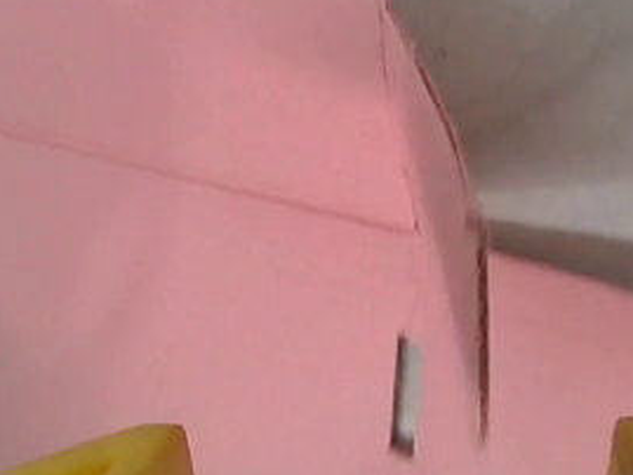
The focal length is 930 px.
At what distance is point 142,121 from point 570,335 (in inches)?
3.34

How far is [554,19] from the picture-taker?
12.3 cm

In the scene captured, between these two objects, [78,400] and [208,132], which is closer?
[208,132]

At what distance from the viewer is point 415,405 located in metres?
0.152

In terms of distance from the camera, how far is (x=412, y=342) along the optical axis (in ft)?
0.489

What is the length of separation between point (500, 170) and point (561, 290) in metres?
0.019

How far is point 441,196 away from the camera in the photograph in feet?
0.457

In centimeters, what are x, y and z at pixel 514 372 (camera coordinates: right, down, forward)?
(3.0, 2.0, 14.0)

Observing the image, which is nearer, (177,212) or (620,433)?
(620,433)

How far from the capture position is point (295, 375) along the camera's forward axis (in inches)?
6.47

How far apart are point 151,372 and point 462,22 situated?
94mm

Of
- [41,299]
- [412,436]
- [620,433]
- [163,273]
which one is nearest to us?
[620,433]

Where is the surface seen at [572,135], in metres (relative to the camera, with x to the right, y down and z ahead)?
(0.036, -0.014, 0.126)

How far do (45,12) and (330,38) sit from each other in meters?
0.063

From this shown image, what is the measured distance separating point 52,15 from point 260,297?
0.216 ft

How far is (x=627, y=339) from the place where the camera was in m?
0.129

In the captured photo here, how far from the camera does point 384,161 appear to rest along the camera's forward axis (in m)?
0.143

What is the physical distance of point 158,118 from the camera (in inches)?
6.57

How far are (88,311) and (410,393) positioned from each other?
0.072 meters

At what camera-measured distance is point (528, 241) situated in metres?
0.133

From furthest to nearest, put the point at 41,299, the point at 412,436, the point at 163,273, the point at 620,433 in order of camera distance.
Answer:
1. the point at 41,299
2. the point at 163,273
3. the point at 412,436
4. the point at 620,433

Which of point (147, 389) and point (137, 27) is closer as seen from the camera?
point (137, 27)

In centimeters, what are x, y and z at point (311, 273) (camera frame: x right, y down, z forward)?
(-0.1, 0.6, 15.7)
